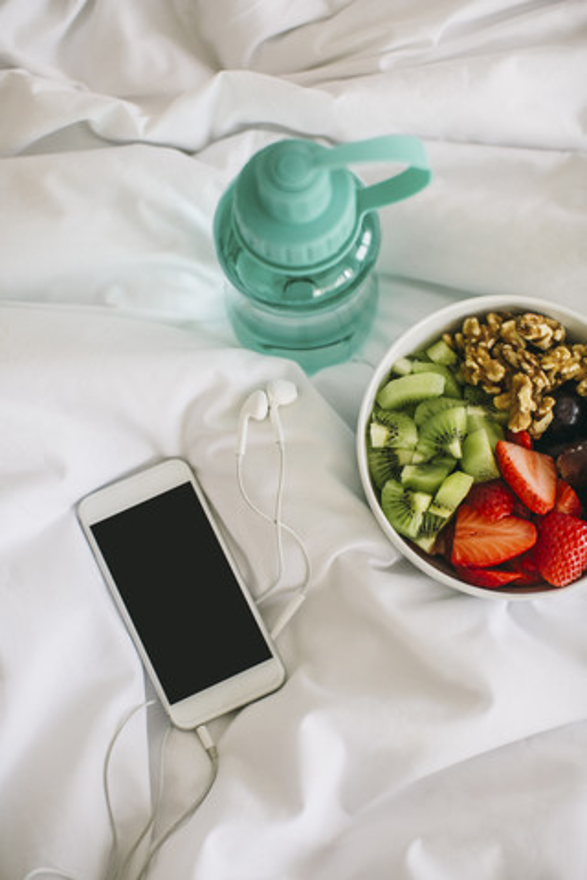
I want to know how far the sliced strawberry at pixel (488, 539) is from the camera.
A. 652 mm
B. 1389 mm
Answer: A. 652 mm
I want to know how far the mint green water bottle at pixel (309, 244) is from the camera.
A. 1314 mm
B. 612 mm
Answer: B. 612 mm
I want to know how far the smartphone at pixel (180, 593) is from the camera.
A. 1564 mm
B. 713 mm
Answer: B. 713 mm
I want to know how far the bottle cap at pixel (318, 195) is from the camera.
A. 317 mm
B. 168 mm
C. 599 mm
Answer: C. 599 mm
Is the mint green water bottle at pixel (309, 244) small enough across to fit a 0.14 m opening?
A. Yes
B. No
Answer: A. Yes
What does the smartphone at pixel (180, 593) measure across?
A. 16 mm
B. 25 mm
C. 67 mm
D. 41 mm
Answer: C. 67 mm
